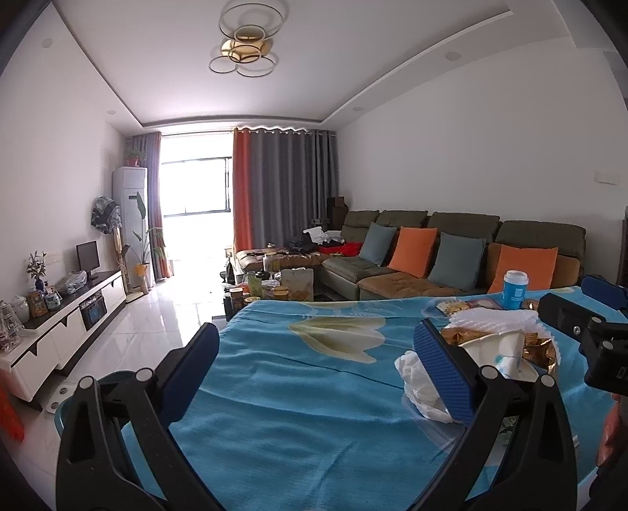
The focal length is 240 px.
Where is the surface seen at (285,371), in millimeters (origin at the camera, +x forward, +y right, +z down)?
(271, -38, 144)

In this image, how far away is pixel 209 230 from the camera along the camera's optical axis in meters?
3.674

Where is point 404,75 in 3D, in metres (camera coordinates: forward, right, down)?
(1.887, 0.915, -1.856)

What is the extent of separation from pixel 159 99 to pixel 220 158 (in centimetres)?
159.0

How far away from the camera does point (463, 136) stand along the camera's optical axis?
1.698 metres

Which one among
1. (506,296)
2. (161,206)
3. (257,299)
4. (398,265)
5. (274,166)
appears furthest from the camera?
(274,166)

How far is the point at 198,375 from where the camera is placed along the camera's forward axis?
0.079 metres

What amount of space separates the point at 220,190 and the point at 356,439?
157.41 inches

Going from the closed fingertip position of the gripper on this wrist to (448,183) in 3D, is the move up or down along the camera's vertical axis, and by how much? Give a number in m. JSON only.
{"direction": "up", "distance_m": 0.702}

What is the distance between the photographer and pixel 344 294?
84.41 inches

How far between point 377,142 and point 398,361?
3240mm

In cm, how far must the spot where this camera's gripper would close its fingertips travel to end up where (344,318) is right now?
30.4

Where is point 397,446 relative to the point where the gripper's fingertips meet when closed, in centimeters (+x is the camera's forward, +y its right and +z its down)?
(1.9, 6.9, 12.9)

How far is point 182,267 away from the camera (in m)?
3.487

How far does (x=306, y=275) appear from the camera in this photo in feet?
4.085

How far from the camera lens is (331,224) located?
382.0 cm

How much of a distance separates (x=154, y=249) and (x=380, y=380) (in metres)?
3.678

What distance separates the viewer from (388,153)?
2765 mm

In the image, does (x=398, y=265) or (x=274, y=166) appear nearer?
(x=398, y=265)

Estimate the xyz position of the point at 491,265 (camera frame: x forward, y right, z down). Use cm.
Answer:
(130.1, 116.7, 7.2)

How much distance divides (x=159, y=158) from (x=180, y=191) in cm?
67.9

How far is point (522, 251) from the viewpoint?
1062 mm

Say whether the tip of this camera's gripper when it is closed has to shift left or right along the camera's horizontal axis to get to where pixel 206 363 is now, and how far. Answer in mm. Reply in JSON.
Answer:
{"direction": "left", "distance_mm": 46}

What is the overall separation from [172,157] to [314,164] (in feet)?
7.967

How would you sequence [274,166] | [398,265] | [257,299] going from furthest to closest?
1. [274,166]
2. [398,265]
3. [257,299]

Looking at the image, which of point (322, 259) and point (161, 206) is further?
point (161, 206)

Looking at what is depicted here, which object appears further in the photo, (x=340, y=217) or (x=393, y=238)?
(x=340, y=217)
